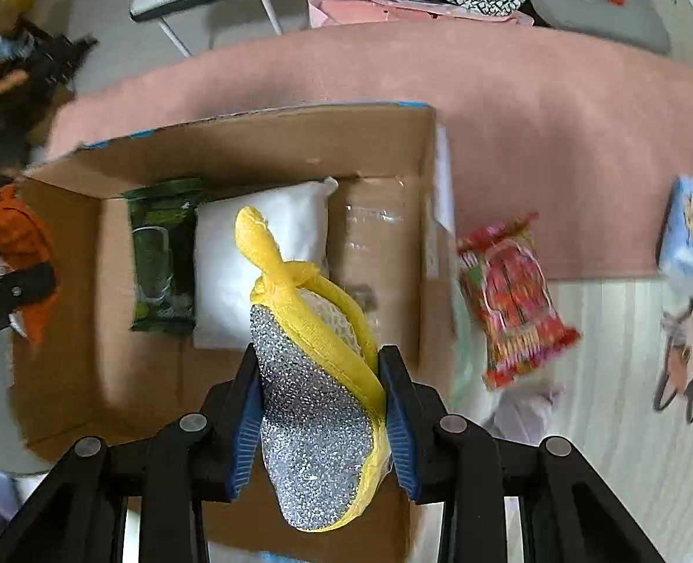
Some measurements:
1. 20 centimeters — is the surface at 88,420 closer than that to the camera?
No
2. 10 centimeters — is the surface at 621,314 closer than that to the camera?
No
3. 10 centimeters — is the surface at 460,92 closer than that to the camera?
No
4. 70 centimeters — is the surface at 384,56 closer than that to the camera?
Yes
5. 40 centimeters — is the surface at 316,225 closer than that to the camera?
Yes
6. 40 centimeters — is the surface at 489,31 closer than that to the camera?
Yes
